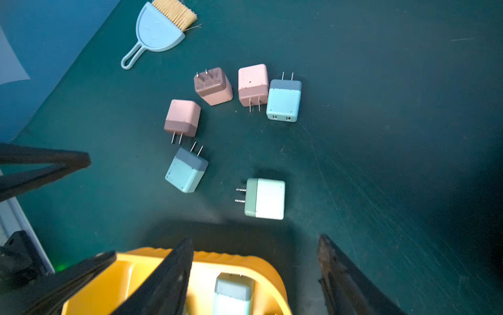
Can you tell me the distance from the gripper's fingers to the light-blue dustpan in metres?
About 0.375 metres straight-line.
Is the pink plug near x=254, y=80 on the gripper's line, within 0.04 metres? Write 1 for yes and 0 for no.
0
What is the distance that the fingertips are from the light-blue plug near x=283, y=102 in metres?
It measures 0.172 metres.
If the gripper moves 0.3 metres in the direction it points, is it still short of the pink plug near x=254, y=80, or not? Write 1 for yes and 0 for no.
0
